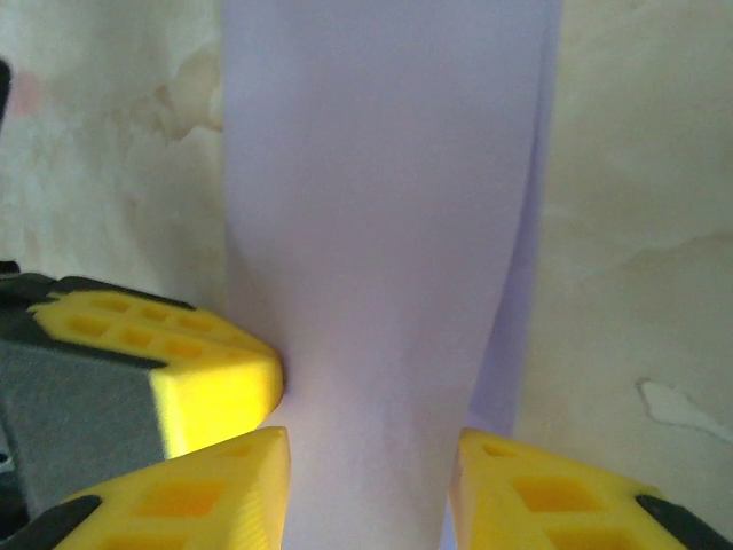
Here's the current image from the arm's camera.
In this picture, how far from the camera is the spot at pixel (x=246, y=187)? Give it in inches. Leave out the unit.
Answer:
5.5
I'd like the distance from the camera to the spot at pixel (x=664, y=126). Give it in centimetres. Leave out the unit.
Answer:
7.3
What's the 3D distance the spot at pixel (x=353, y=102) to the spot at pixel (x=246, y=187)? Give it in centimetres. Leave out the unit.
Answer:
4.6
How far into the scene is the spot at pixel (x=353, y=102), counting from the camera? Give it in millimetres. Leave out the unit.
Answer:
111
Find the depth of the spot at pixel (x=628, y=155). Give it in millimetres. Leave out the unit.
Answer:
77
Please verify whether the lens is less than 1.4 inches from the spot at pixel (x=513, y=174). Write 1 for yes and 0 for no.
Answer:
0
